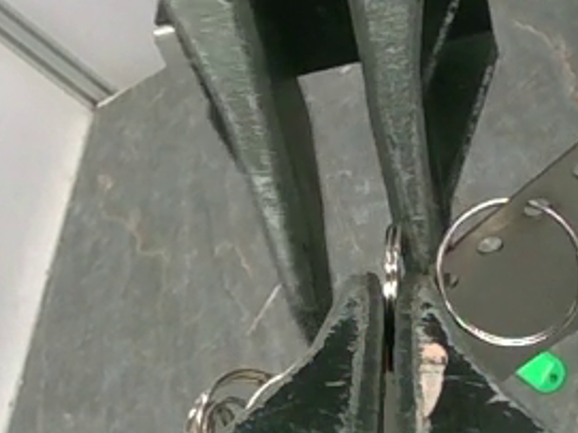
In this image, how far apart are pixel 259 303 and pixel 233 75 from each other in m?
0.610

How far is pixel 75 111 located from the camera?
3.767ft

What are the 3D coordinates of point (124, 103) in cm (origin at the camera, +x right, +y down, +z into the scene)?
(-18.6, -13.2, 109.2)

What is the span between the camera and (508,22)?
740mm

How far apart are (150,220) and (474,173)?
37.1 cm

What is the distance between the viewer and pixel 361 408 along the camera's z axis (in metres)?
0.095

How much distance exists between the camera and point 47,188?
3.525 feet

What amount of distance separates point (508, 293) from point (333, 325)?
0.112 feet

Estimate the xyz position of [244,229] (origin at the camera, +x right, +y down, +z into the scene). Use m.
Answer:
(-0.036, 0.011, 0.820)

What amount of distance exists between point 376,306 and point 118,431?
2.282 feet

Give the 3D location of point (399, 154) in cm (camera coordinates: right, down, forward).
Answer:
(1.8, -1.0, 14.9)

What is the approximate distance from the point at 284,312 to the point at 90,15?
51.1 cm

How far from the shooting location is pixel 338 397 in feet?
0.319

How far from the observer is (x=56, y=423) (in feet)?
2.795

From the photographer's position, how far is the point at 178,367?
0.783 meters

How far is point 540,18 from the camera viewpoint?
2.354 feet

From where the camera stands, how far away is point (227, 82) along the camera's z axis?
0.513 feet
